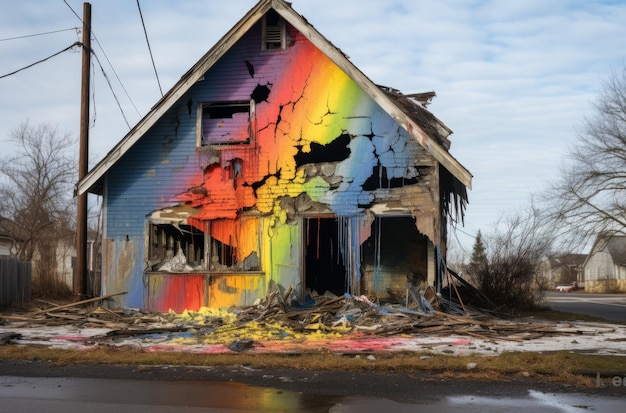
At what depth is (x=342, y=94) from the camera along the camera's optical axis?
15.8m

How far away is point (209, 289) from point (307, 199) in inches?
130

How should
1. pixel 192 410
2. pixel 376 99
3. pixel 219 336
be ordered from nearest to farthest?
pixel 192 410 < pixel 219 336 < pixel 376 99

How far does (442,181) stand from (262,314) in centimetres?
611

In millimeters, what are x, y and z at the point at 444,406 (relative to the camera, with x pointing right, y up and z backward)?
(1313, -1998, -6477)

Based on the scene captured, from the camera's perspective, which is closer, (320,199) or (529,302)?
(320,199)

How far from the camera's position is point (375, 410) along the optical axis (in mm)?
6305

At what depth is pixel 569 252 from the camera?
34500 mm

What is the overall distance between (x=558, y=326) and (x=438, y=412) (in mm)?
8163

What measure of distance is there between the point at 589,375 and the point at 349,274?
8.20m

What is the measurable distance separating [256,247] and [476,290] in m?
6.62

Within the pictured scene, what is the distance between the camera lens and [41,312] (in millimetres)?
15625

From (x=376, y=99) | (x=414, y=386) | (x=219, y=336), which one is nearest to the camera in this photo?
(x=414, y=386)

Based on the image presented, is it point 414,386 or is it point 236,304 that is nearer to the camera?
point 414,386

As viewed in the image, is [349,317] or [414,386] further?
[349,317]

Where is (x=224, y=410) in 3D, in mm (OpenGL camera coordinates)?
(-858, -1977, -6285)

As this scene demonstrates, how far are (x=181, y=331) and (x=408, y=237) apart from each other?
8148 millimetres

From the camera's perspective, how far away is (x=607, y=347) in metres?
10.6

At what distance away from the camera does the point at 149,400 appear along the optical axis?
676 cm

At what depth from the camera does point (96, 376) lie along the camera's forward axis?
818 cm

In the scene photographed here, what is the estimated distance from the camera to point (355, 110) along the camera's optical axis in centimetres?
1573

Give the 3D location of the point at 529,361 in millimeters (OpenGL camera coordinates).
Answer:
(2924, -2093, -8758)

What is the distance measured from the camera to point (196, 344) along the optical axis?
11070 mm
